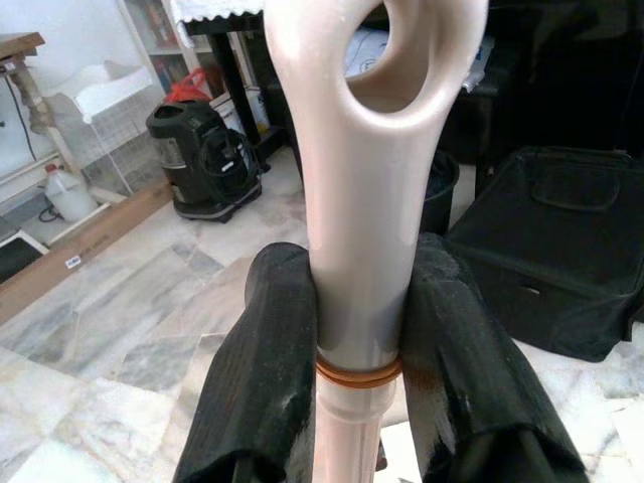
What's the range from the camera to pixel <356, 422> in centimeters?
Estimated at 11.0cm.
Does pixel <534, 192> lie beyond 200cm of the camera?
No
How far from the camera would you say pixel <549, 159> is in centimeters?
About 108.6cm.
Looking at this photo, what's the depth of pixel <338, 281> in centimeters?
7.8cm or so.
Tell me the distance between pixel <534, 192> and pixel <356, 422>. [centimeters]
The distance is about 101.5cm.
Along the viewing direction, how far away is pixel <39, 429> in centimeters?
I'd say 101.7cm.
